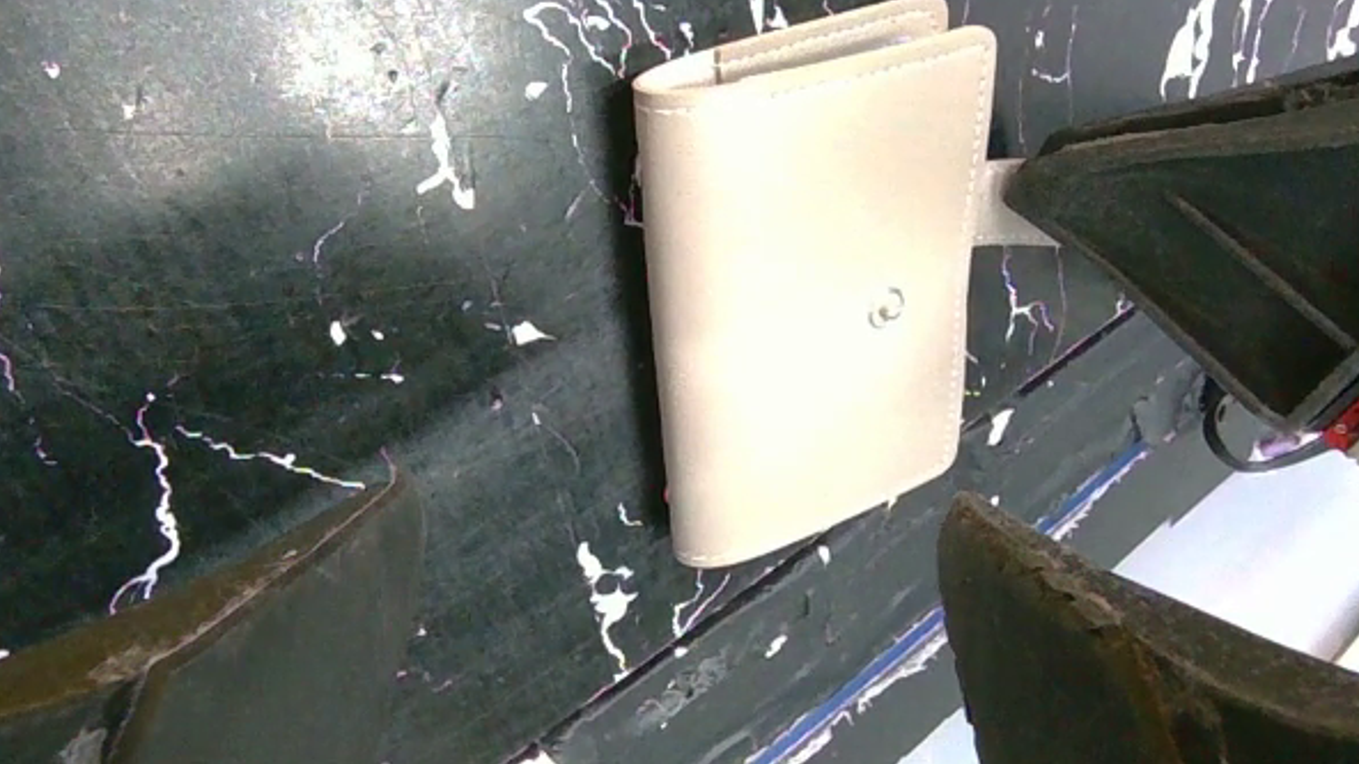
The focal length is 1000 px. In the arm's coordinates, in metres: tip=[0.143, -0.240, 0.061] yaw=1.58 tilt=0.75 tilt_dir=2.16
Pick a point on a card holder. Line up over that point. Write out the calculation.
Card holder: at (822, 184)
Going straight down, the gripper lands at: (514, 384)
Error right in the picture ≈ 0.055 m
Error up in the picture ≈ 0.032 m
Picture right, in the arm's axes = (cos(yaw), sin(yaw)) = (cos(1.58), sin(1.58)) = (-0.009, 1.000)
Picture up, in the arm's axes = (-sin(yaw), cos(yaw)) = (-1.000, -0.009)
Move = error right × picture right + error up × picture up = 0.055 × (-0.009, 1.000) + 0.032 × (-1.000, -0.009) = (-0.032, 0.055) m
Target = tip + move = (0.143, -0.240) + (-0.032, 0.055) = (0.111, -0.185) m
Length of the move = √((-0.032)² + 0.055²) = 0.064 m
Lined up to begin with (within 0.02 m)? 0.064 ≥ 0.02, so no
